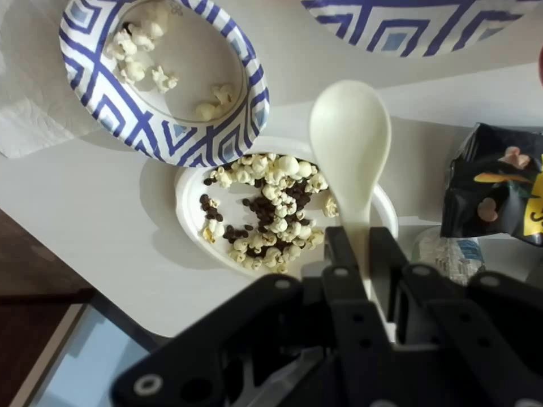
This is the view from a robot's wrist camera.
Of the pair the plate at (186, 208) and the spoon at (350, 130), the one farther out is the plate.
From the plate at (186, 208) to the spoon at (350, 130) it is 11.3 inches.
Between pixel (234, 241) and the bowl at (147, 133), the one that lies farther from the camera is pixel (234, 241).
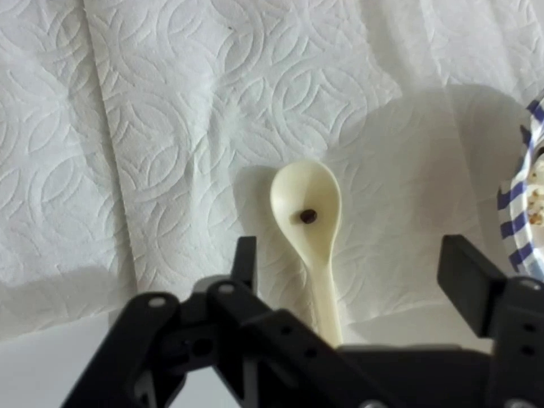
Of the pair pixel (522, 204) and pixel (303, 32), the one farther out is pixel (303, 32).
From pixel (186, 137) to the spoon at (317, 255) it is 3.7 inches.
